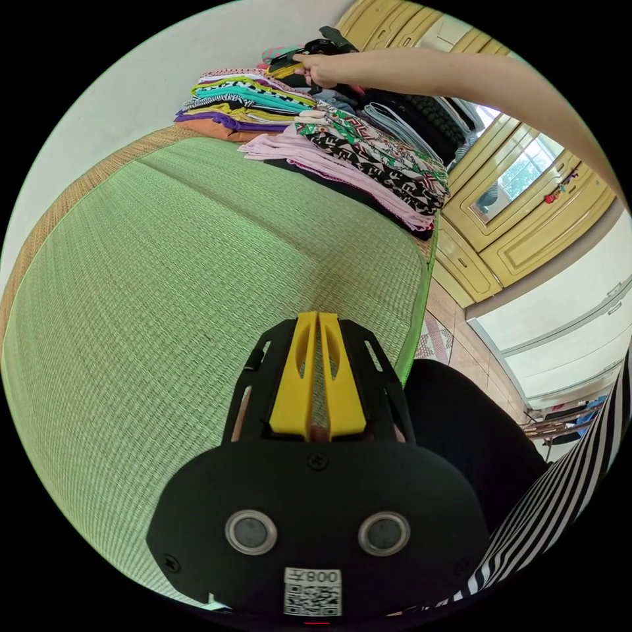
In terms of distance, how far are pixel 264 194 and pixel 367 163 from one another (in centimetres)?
21.8

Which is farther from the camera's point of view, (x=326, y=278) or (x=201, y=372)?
(x=326, y=278)

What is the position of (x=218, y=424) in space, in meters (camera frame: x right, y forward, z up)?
(-0.086, 0.128, -0.087)

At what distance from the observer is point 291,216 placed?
0.271 metres

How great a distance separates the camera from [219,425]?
0.128m

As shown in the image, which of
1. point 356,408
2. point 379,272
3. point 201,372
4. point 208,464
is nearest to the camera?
point 208,464

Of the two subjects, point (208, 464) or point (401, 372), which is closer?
point (208, 464)

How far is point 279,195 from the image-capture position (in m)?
0.285

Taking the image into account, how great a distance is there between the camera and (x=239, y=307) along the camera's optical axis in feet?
0.602

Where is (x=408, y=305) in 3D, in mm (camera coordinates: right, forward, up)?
(138, 268, 24)

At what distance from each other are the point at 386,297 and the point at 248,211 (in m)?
0.251

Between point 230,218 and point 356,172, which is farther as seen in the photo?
point 356,172

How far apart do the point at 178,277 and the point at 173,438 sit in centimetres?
16.7

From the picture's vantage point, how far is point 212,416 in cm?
13.0

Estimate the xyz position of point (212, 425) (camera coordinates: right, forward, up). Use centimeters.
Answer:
(-9.0, 12.6, -8.8)

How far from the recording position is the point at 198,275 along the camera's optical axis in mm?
182

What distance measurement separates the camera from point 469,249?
1.013 metres

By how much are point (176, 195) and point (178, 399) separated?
34.3cm

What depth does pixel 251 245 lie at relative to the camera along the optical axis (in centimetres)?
22.2

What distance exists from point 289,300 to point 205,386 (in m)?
0.126

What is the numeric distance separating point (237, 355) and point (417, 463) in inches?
6.37

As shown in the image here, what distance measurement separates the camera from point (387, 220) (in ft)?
1.153

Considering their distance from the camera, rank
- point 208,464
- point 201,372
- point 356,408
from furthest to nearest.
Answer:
point 201,372 → point 356,408 → point 208,464
